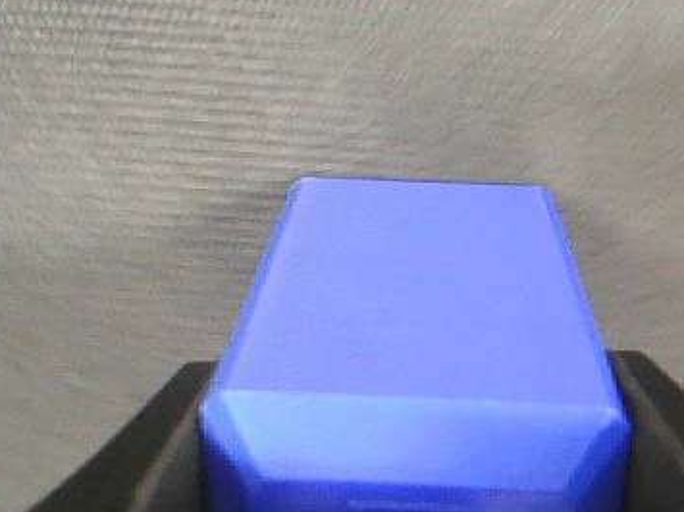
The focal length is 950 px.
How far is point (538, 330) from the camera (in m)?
0.116
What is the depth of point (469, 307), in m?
0.121
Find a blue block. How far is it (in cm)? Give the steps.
Pixel: (419, 430)
Edges: (203, 432), (629, 432)
Size in the image = 629 - 203 = 426 px
Actual size ≈ 4.5 cm
Depth = focal length × actual size / size in the image = 950 × 4.5 / 426 = 10.0 cm
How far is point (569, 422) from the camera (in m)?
0.101
